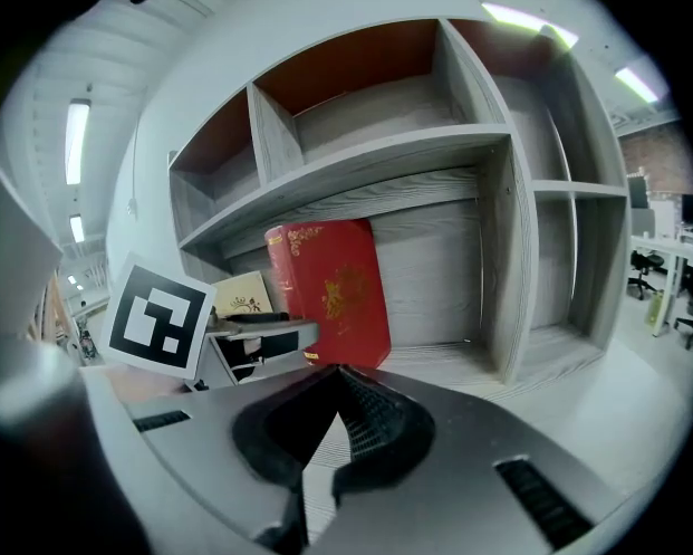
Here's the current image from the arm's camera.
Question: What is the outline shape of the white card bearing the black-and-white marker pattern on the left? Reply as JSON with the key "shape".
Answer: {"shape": "square"}

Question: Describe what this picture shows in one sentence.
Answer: A fisheye view from a gripper shows its open jaws in front of a mostly empty wood-grain shelving unit holding a red book with gold decoration, with a bright office-like room around it.

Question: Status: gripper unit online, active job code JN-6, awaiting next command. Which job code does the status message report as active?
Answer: Job code JN-6

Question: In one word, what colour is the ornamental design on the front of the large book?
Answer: Gold

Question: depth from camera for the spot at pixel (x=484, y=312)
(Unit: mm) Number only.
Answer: 259

